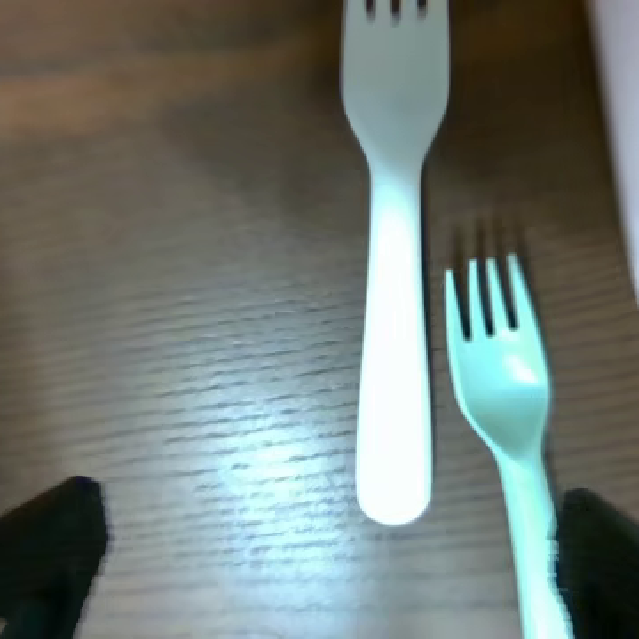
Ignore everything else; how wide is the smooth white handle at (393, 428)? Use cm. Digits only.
1.8

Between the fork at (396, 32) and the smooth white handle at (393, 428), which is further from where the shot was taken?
smooth white handle

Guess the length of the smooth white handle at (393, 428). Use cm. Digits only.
10.4

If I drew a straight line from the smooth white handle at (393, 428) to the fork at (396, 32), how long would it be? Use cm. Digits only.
10.6

